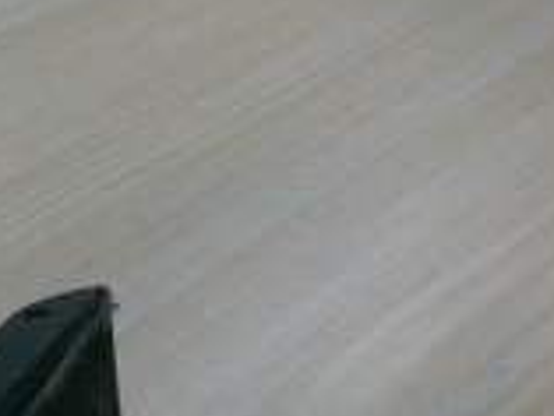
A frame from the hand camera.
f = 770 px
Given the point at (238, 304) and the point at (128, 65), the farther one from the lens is the point at (128, 65).
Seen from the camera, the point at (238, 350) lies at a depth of 13.9 cm.
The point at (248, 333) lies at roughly 14.1 cm from the camera.
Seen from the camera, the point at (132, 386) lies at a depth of 13.4 cm.
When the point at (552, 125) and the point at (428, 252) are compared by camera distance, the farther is the point at (552, 125).
